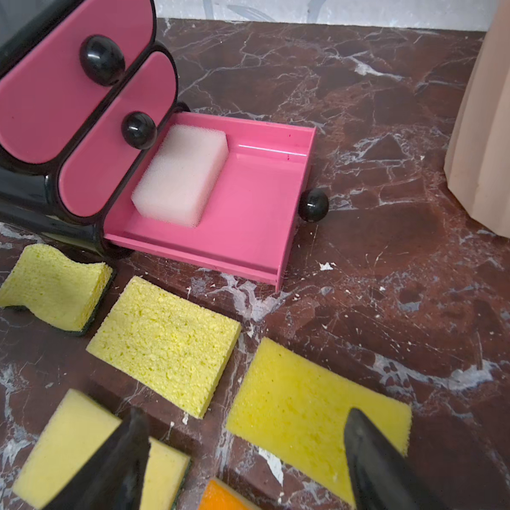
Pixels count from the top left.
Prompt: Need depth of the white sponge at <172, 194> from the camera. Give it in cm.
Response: Roughly 29.9 cm.

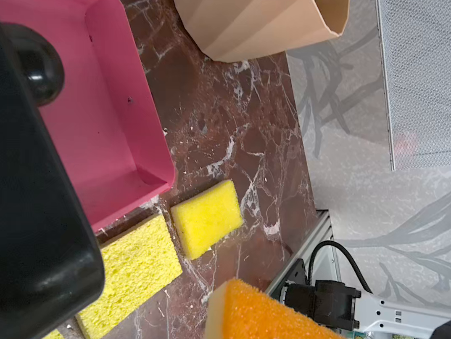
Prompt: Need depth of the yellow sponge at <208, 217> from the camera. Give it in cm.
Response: Roughly 39.6 cm.

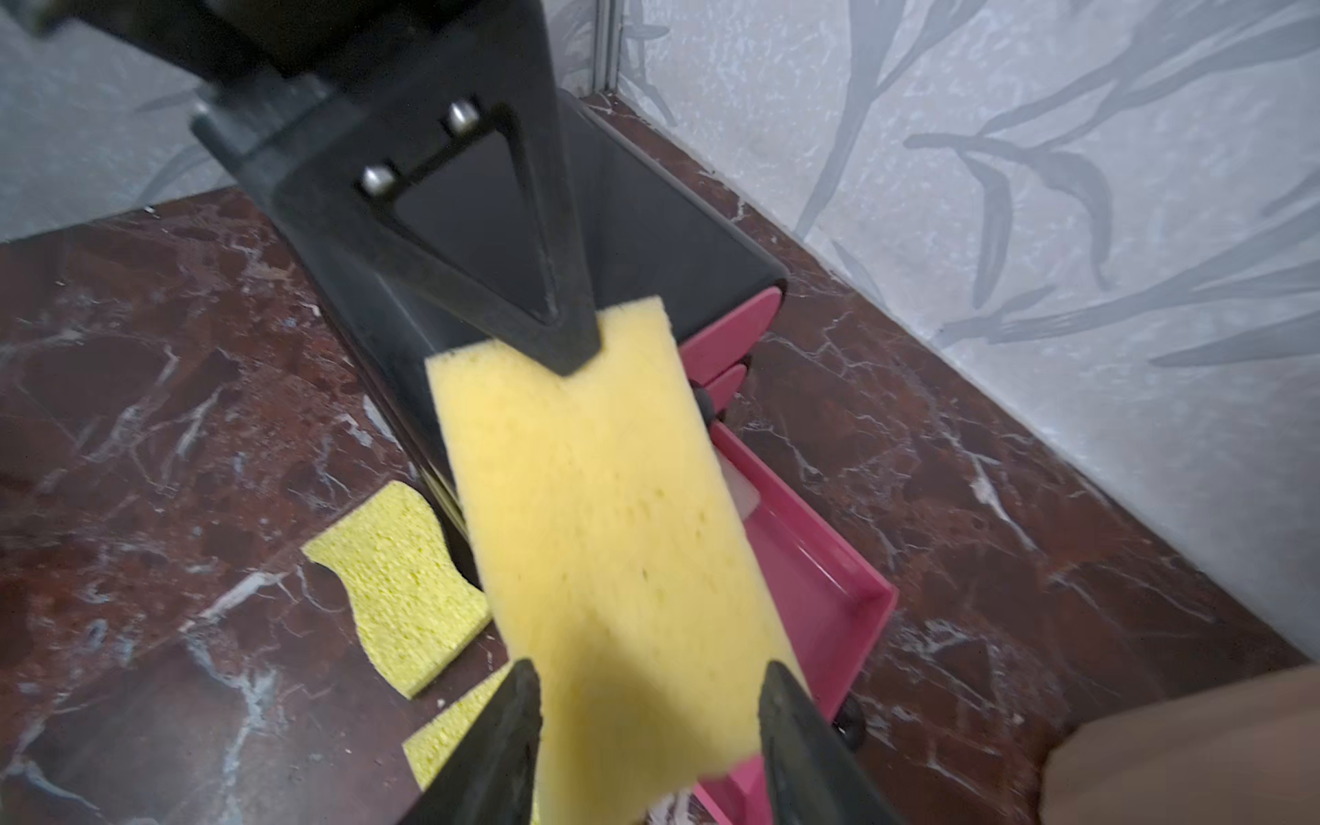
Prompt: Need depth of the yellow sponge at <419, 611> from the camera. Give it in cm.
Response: Roughly 27.4 cm.

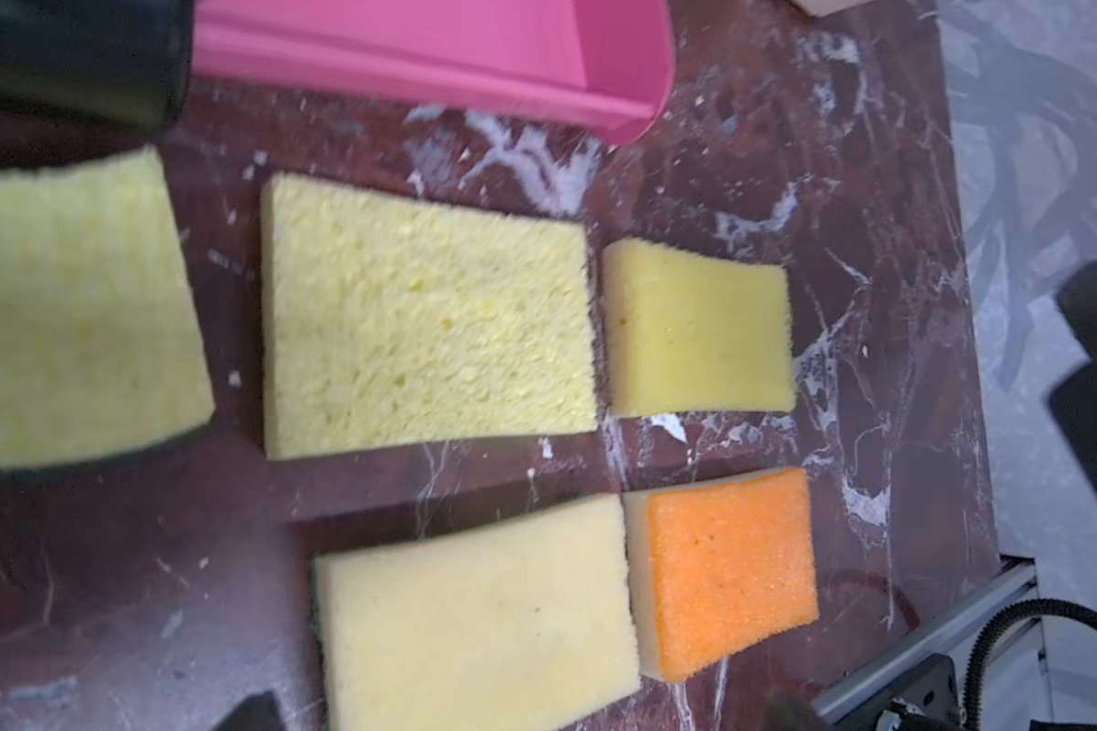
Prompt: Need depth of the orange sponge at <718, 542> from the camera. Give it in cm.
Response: Roughly 27.3 cm.

